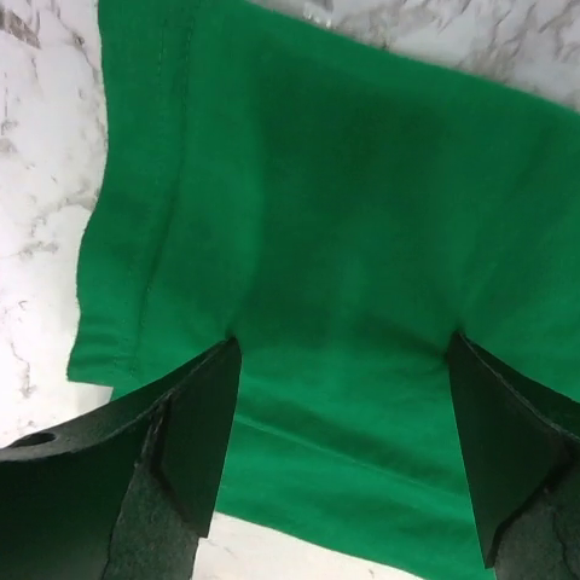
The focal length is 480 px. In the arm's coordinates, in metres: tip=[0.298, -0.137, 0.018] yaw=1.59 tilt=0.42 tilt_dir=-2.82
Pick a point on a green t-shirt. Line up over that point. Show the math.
Green t-shirt: pixel (378, 219)
Where the gripper would land: (344, 341)
Error right in the picture: about 0.011 m
Error up in the picture: about 0.042 m
Picture right, in the arm's axes = (cos(yaw), sin(yaw)) = (cos(1.59), sin(1.59)) = (-0.019, 1.000)
Picture up, in the arm's axes = (-sin(yaw), cos(yaw)) = (-1.000, -0.019)
Move = error right * picture right + error up * picture up = 0.011 * (-0.019, 1.000) + 0.042 * (-1.000, -0.019) = (-0.042, 0.010) m
Goal = tip + move = (0.298, -0.137) + (-0.042, 0.010) = (0.256, -0.127) m
Distance to move = sqrt((-0.042)^2 + 0.010^2) = 0.043 m
Lined up before moving (within 0.02 m)? 0.043 >= 0.02, so no
